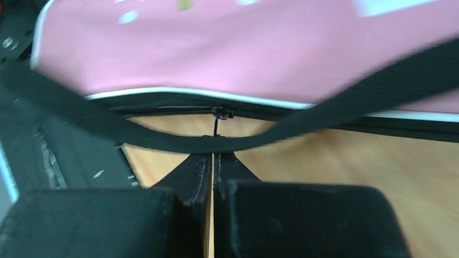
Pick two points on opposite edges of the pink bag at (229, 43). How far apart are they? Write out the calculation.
True size ≈ 25.7 cm
Edges: (34, 43), (442, 43)
Size in the image = 442 - 34 = 408 px
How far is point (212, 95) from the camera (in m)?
0.15
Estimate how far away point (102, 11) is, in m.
0.18
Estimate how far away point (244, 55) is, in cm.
14.5
